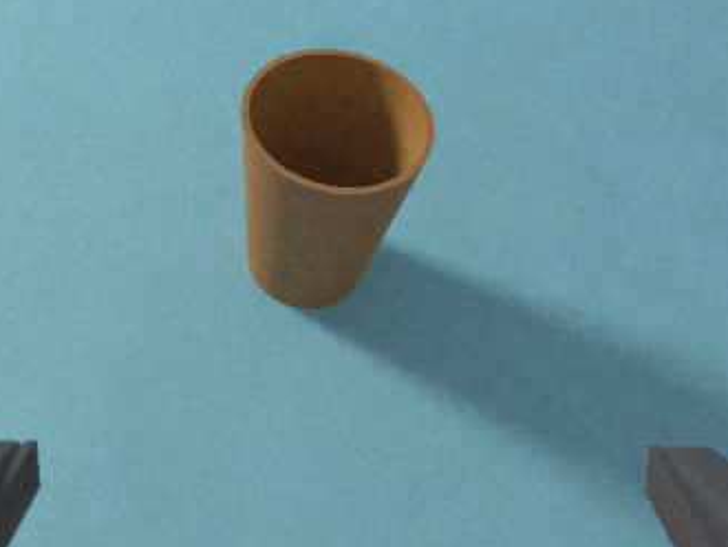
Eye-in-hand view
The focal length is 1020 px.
So how far away from us is the cup seen at (336, 144) in this picture? (Unit: meters) No need to be exact. Just the number.
=> 0.45
Say whether the spot at pixel (691, 279) is located less than 0.2 m from the camera that shot this. Write 1 for yes and 0 for no.
=> 0
What's the camera depth reading for the spot at pixel (411, 102)? (Unit: meters) No need to be exact. Just the number.
=> 0.41
what depth is the spot at pixel (197, 60) at
(Unit: meters) No need to be exact. Just the number.
=> 0.53
what is distance of the spot at pixel (166, 426) to the camera
(Unit: meters) No need to be exact. Just the number.
=> 0.42
